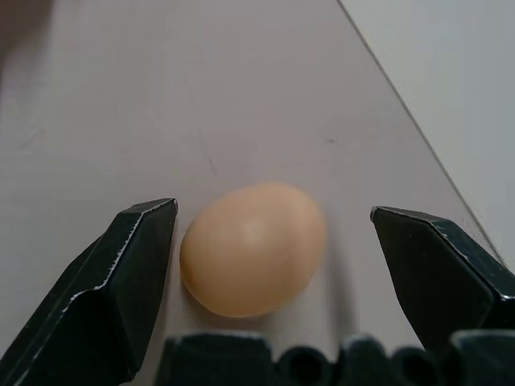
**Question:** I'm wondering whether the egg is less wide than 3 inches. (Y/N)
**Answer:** Y

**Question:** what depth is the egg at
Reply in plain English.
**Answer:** 3.4 inches or so.

